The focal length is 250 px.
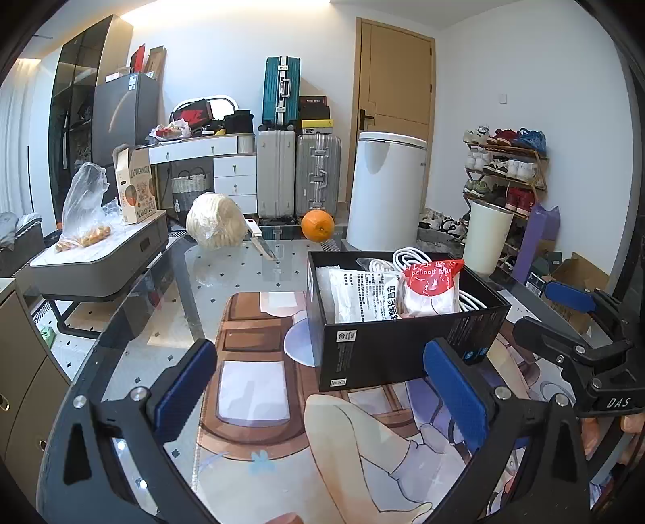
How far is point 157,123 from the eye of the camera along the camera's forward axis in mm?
1653

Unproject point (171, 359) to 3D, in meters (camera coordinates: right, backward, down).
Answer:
(-0.147, -0.199, 0.090)

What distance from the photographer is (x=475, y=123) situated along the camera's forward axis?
160.1 cm

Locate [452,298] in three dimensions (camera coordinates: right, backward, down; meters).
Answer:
(0.106, -0.181, 0.025)

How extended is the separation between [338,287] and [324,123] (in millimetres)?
1916

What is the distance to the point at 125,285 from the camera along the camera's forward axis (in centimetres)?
69.2

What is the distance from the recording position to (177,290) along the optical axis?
30.7cm

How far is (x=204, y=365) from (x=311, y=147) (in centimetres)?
187.7

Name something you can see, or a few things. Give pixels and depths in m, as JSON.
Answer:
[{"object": "illustrated desk mat", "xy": [258, 403], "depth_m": 0.169}]

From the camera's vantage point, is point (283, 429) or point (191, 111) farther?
point (191, 111)

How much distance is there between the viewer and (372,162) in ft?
1.285

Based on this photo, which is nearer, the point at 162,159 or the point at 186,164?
the point at 162,159

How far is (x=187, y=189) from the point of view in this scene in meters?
1.738

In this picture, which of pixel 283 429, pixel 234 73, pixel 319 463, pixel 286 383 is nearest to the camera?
pixel 319 463

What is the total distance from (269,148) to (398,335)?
182.6 cm

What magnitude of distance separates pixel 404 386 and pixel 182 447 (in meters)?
0.187

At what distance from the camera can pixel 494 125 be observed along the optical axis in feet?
4.577

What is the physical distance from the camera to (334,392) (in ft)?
0.605
